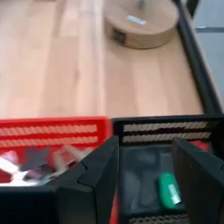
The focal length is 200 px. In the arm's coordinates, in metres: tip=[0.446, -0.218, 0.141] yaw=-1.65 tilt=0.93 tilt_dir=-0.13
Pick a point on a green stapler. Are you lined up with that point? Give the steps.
Green stapler: pixel (168, 188)
Going straight down, the gripper lands at: (126, 196)
Offset right in the image ≈ 0.047 m
Offset up in the image ≈ 0.008 m
Image right, in the arm's axes = (cos(yaw), sin(yaw)) = (cos(-1.65), sin(-1.65)) = (-0.079, -0.997)
Image up, in the arm's axes = (-sin(yaw), cos(yaw)) = (0.997, -0.079)
Move = offset right · image right + offset up · image up = 0.047 · (-0.079, -0.997) + 0.008 · (0.997, -0.079) = (0.004, -0.047) m
Goal = tip + move = (0.446, -0.218) + (0.004, -0.047) = (0.450, -0.265) m
Distance to move = √(0.004² + (-0.047)²) = 0.047 m
Lined up (within 0.02 m)? 0.047 ≥ 0.02, so no
